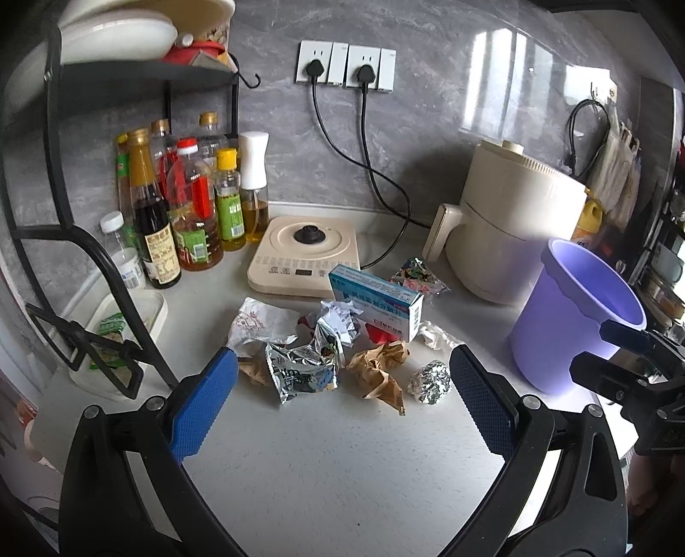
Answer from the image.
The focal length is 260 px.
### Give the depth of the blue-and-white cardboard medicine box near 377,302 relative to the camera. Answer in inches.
10.7 inches

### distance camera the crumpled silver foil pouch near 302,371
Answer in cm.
24.4 centimeters

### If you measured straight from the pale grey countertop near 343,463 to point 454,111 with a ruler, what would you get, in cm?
59.0 centimeters

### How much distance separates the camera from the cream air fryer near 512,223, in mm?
328 millimeters

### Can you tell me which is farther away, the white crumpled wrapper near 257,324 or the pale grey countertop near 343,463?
the white crumpled wrapper

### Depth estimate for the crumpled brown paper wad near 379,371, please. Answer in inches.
10.0 inches

